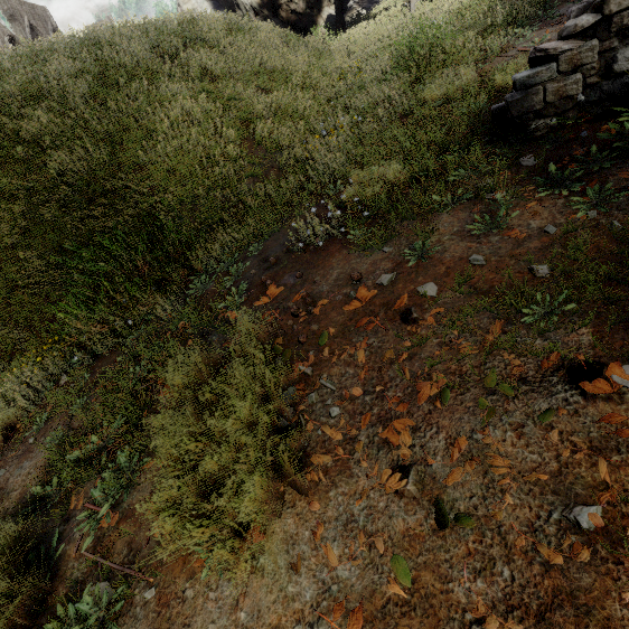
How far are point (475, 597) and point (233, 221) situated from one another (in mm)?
3805

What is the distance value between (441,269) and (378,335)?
555 mm

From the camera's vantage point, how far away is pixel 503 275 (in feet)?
6.04

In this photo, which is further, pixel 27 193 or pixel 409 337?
pixel 27 193

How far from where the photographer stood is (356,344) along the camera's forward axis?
1.94 metres

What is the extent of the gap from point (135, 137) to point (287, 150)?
5.95 feet

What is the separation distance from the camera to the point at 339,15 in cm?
1297

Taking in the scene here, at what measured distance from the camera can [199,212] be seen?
4145 mm

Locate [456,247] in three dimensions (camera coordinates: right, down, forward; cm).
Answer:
(85, -39, 216)

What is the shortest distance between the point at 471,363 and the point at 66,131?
506 cm

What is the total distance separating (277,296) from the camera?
2.71 metres

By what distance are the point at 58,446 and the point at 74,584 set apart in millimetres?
1091

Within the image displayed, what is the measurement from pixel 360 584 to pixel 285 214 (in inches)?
124

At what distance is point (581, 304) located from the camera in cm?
151

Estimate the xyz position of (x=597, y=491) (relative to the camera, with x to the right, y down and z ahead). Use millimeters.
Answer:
(886, 557, 1091)

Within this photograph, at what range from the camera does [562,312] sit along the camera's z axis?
1.55 m

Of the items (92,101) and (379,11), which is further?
(379,11)

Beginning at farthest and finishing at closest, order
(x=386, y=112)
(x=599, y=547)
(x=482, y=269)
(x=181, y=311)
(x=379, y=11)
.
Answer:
1. (x=379, y=11)
2. (x=386, y=112)
3. (x=181, y=311)
4. (x=482, y=269)
5. (x=599, y=547)

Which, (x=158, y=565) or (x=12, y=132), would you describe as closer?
(x=158, y=565)

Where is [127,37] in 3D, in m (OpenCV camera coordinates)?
(-2.88, -4.26, 5.73)

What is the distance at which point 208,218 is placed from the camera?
13.6 feet

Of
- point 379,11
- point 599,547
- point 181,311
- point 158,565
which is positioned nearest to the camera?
point 599,547

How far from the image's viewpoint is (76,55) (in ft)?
18.1
